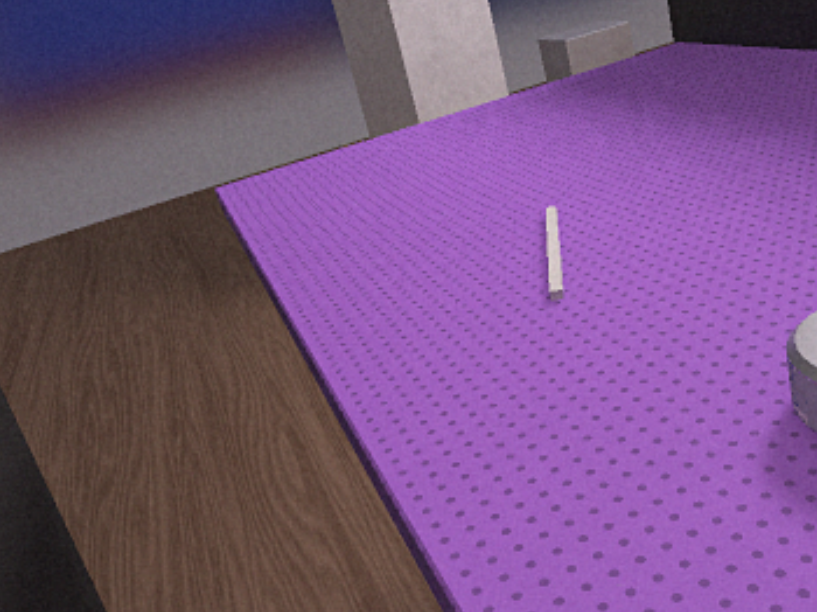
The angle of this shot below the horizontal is 23 deg.
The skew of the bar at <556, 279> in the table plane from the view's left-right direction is 82 deg.
